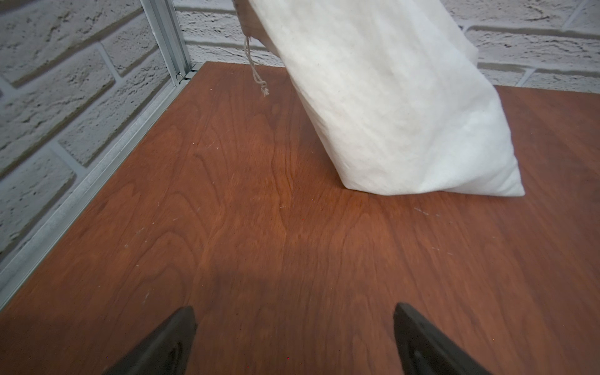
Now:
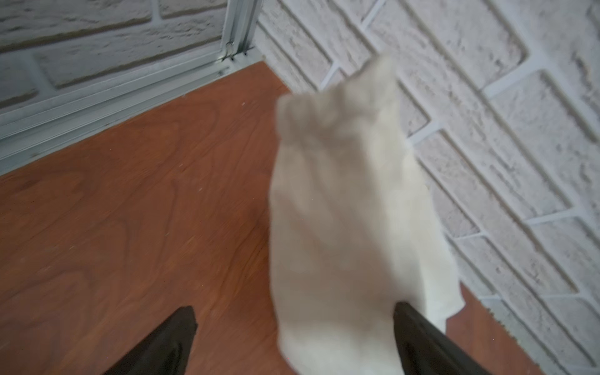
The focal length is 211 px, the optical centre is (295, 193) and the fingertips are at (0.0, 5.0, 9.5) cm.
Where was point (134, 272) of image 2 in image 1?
[206, 214]
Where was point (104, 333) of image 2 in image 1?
[211, 255]
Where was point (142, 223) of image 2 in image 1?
[191, 186]
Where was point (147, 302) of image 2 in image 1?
[228, 224]
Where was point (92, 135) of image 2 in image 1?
[123, 161]
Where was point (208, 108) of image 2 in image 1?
[188, 106]
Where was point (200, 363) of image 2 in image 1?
[297, 238]
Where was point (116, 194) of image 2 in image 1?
[161, 181]
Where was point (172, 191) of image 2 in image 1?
[198, 159]
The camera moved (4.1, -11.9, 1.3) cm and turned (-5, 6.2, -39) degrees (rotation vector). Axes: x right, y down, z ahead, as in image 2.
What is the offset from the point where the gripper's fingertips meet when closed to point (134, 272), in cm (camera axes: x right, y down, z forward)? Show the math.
In image 1: (206, 214)
Lens distortion: small
With the camera's turn undone = (206, 214) rotated by (5, -6.2, 39) degrees = (192, 125)
Shift in y = 125 - 272 = -147 px
Pixels from centre = 125 - 193 = -68 px
Depth = (focal length × move down - pixels from centre × move ahead) / shift = (211 × (-11.9) - (-68) × 1.3) / (-147) = (-2510.9 - (-88.4)) / (-147) = -2422.5 / (-147) = 16.5 cm
Right of the camera ≈ -12.6 cm
Down from the camera ≈ 5.8 cm
From the fingertips = (right, down, depth) - fingertips = (-12.6, 5.8, 16.5) - (0.0, 5.0, 9.5) = (-12.6, 0.8, 7.0) cm
Between the fingers? no
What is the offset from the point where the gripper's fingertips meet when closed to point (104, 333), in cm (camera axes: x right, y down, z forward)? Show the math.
In image 1: (211, 255)
Lens distortion: small
With the camera's turn undone = (211, 255) rotated by (5, -6.2, 39) degrees = (170, 163)
Shift in y = 163 - 333 = -170 px
Pixels from centre = 163 - 193 = -30 px
Depth = (focal length × move down - pixels from centre × move ahead) / shift = (211 × (-11.9) - (-30) × 1.3) / (-170) = (-2510.9 - (-39)) / (-170) = -2471.9 / (-170) = 14.5 cm
Right of the camera ≈ -13.2 cm
Down from the camera ≈ 9.1 cm
From the fingertips = (right, down, depth) - fingertips = (-13.2, 9.1, 14.5) - (0.0, 5.0, 9.5) = (-13.2, 4.1, 5.0) cm
Between the fingers? no
